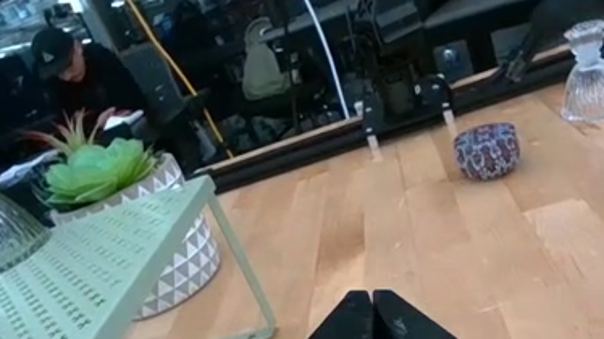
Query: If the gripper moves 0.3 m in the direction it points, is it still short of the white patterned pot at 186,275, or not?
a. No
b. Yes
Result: b.
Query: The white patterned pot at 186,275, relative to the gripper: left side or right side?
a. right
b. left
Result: b.
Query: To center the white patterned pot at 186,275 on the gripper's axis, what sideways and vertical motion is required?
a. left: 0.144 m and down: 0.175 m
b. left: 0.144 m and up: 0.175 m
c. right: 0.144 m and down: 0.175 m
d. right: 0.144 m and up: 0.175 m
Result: a.
